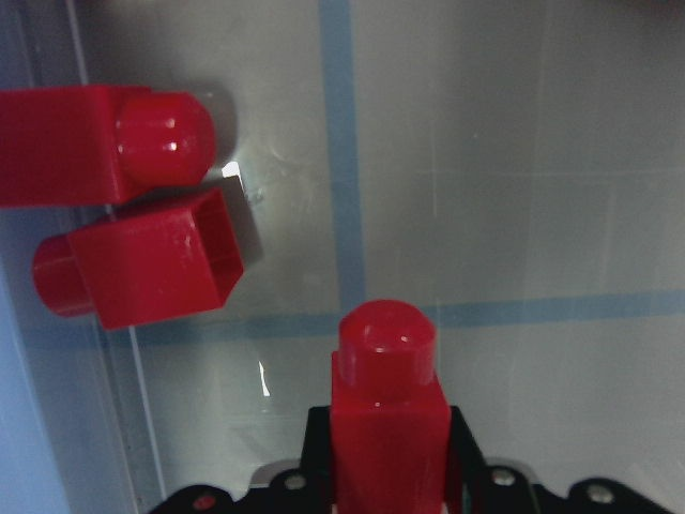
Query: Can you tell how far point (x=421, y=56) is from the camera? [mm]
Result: Somewhere near 160 millimetres.
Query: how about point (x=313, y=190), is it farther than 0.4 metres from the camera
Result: no
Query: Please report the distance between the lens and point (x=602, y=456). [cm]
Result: It's 20.8 centimetres away.
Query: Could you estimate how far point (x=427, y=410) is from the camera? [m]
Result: 0.130 metres.
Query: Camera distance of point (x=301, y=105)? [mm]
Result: Estimated at 164 millimetres.
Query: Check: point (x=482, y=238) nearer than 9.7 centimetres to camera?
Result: no
